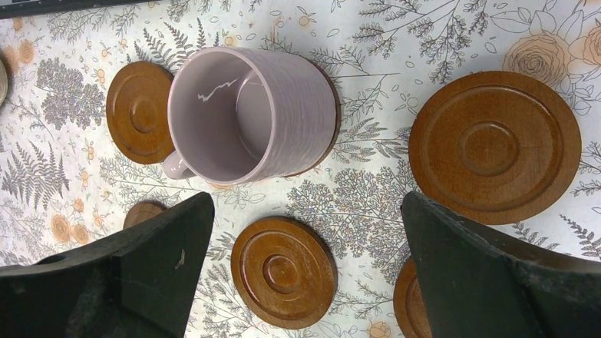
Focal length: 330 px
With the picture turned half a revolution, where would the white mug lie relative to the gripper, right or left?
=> Right.
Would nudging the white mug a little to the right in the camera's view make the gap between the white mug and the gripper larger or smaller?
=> Smaller.
